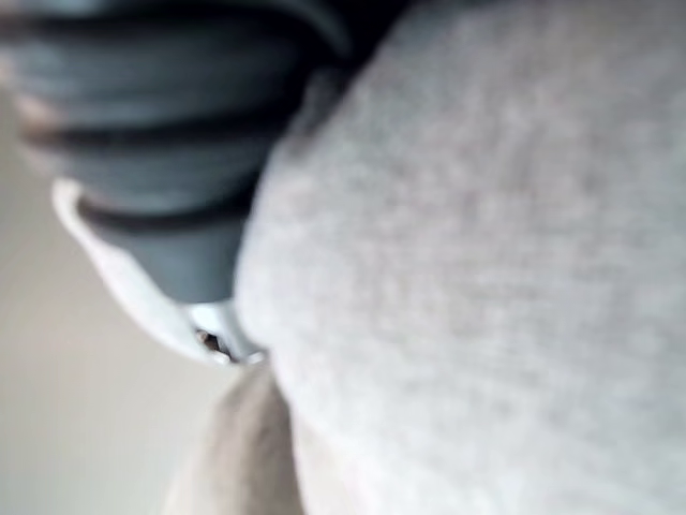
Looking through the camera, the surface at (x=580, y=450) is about 6.2 centimetres away.
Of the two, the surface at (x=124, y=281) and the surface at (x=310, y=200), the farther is the surface at (x=124, y=281).
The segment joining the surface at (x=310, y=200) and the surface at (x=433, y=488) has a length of 6.4 centimetres.
